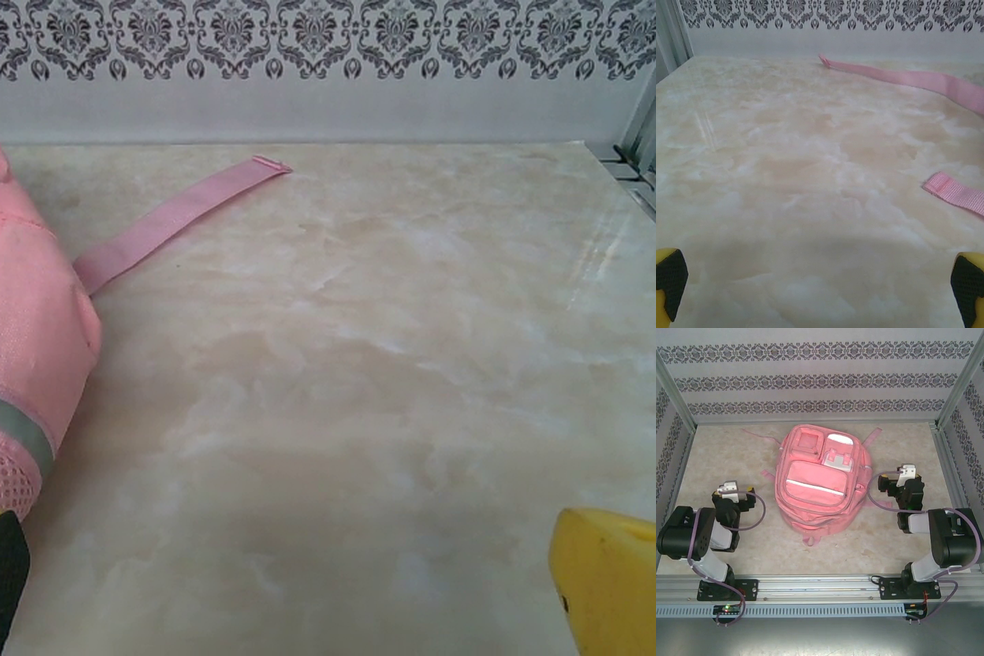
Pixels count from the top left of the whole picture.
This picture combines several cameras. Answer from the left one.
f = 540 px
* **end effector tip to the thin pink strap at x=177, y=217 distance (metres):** 0.27
